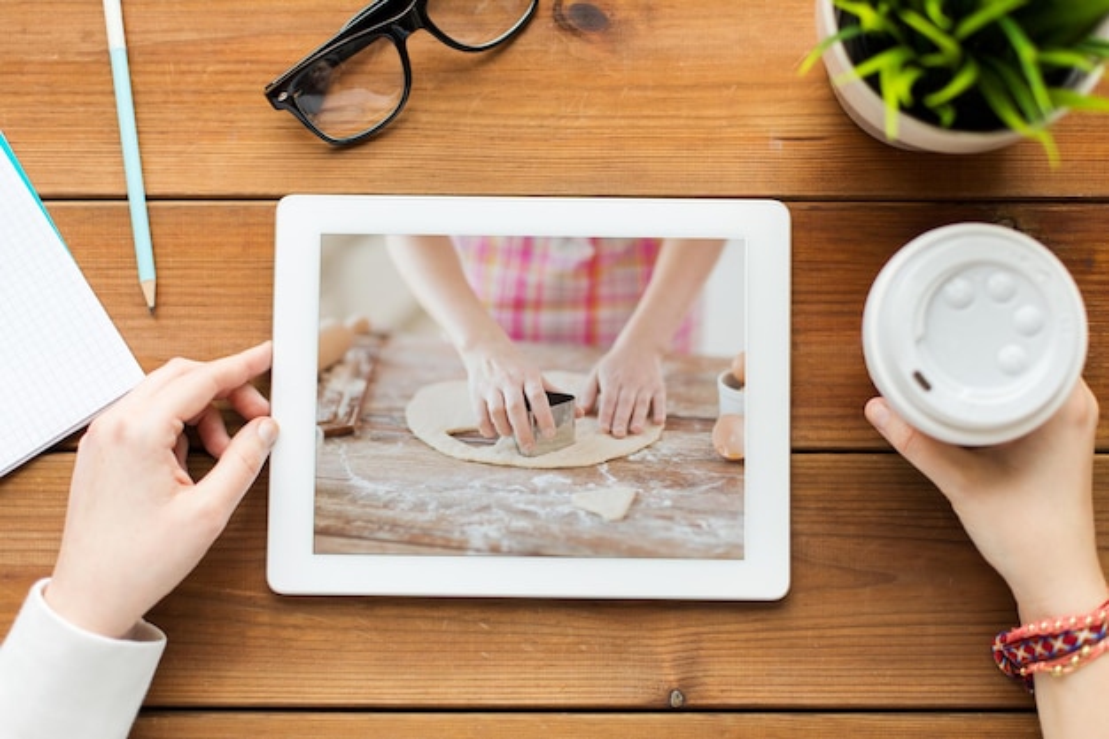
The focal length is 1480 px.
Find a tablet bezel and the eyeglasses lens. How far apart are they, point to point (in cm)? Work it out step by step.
Tablet bezel: pixel (532, 571), depth ≈ 66.9 cm
Eyeglasses lens: pixel (353, 89), depth ≈ 68.0 cm
Offset across the image ≈ 23.5 cm
Depth offset = 68.0 − 66.9 = 1.1 cm
Straight-line distance = √(offset across the image² + depth offset²) = √(23.5² + 1.1²) = 23.5 cm
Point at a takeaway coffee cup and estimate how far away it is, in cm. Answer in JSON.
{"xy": [975, 334], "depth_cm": 61.7}
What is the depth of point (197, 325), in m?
0.683
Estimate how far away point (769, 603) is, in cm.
67.5
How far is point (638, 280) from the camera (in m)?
0.676
